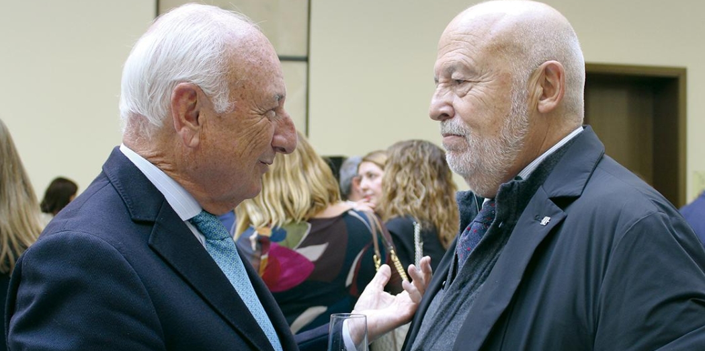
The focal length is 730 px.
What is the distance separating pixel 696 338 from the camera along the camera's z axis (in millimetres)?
1206

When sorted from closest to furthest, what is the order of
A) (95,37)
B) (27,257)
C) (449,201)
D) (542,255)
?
(27,257) → (542,255) → (449,201) → (95,37)

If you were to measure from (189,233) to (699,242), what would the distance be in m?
0.97

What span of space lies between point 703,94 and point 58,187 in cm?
570

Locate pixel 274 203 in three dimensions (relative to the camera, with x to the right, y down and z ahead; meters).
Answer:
(-0.30, 0.11, 2.83)

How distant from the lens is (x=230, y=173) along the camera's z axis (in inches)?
59.2

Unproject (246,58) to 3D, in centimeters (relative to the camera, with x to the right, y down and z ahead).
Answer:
(-21, -23, 147)

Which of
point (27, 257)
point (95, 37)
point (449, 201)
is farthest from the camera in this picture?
point (95, 37)

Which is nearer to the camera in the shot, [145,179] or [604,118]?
[145,179]

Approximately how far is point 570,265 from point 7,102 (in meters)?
5.97

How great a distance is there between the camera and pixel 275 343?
160 cm

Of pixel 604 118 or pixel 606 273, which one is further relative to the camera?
pixel 604 118

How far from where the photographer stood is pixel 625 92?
703 centimetres

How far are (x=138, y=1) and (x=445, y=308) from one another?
215 inches

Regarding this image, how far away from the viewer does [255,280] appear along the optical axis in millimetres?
1768

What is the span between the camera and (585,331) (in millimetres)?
1318

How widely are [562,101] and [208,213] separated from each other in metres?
0.82

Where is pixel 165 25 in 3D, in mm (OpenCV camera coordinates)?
(-369, -297, 1460)

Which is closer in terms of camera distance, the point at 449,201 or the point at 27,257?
the point at 27,257

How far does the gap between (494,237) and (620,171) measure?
30 centimetres

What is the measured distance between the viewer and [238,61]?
146 centimetres

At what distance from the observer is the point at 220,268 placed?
1447 millimetres

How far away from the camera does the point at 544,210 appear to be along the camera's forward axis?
149cm
